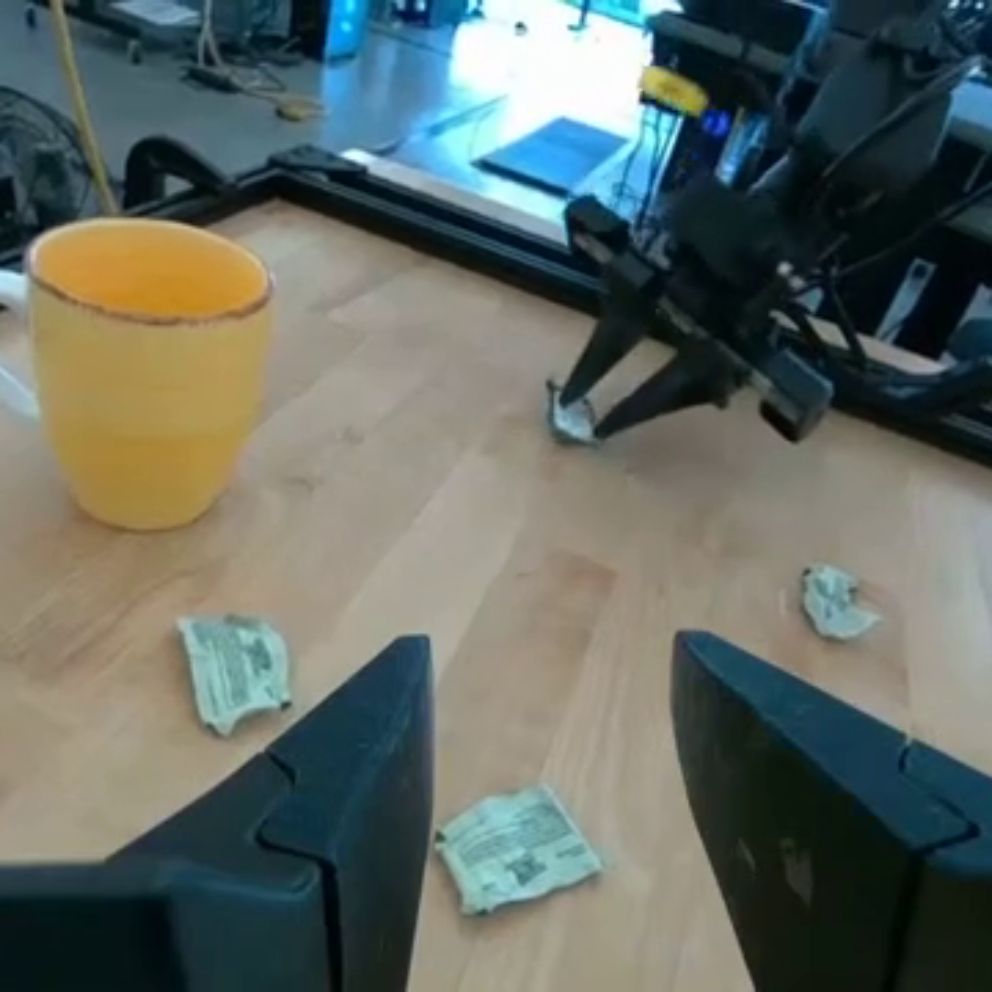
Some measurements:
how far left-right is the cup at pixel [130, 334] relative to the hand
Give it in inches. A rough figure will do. left: 5 inches
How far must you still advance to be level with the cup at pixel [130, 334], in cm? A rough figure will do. roughly 20 centimeters
